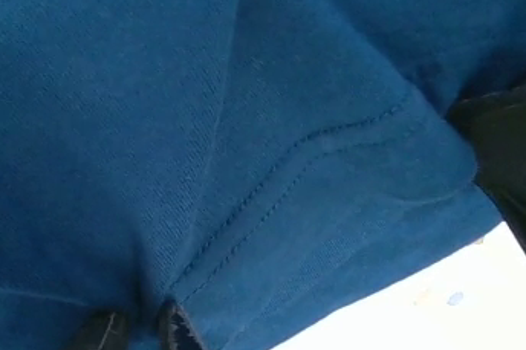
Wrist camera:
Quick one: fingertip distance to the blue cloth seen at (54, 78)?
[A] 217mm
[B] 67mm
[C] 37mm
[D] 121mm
B
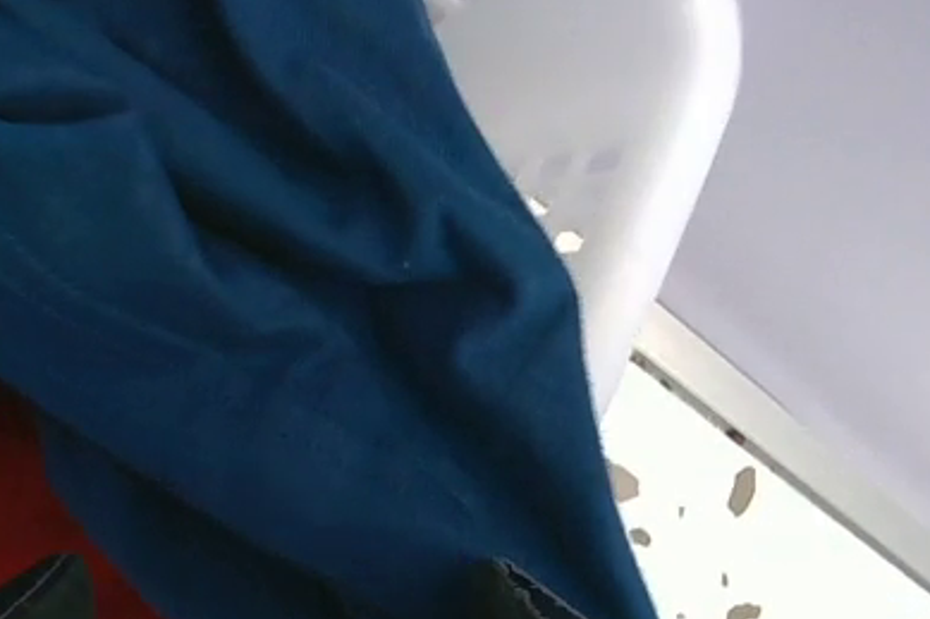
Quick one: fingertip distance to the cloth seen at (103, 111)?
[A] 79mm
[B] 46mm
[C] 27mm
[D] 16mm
A
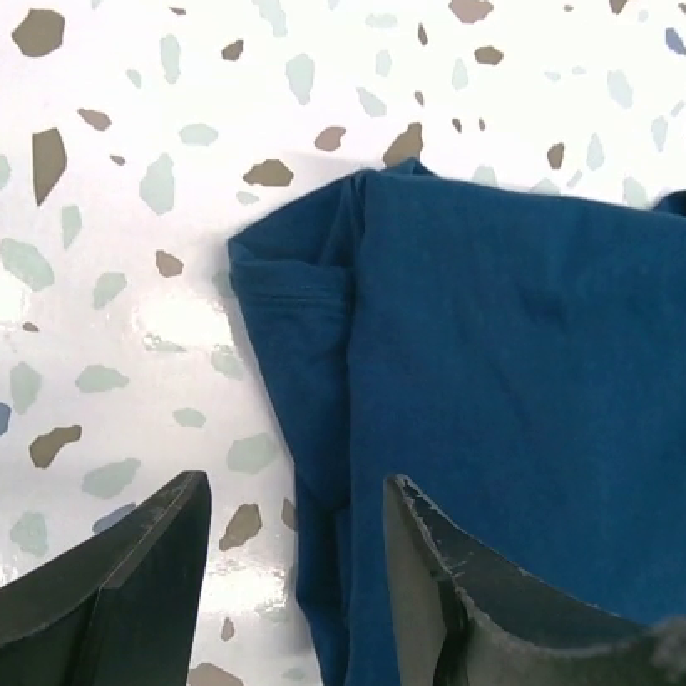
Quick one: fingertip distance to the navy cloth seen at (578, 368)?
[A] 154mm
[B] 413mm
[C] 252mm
A
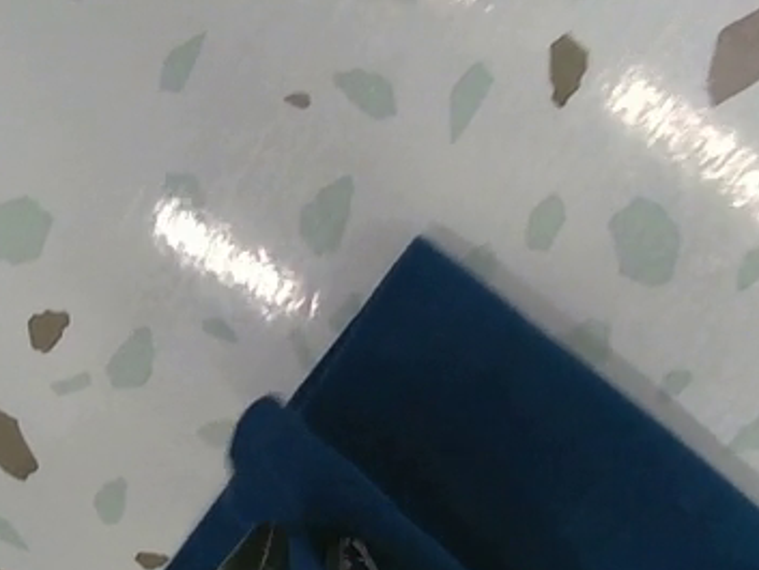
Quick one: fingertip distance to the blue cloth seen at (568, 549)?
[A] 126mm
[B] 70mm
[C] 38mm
B
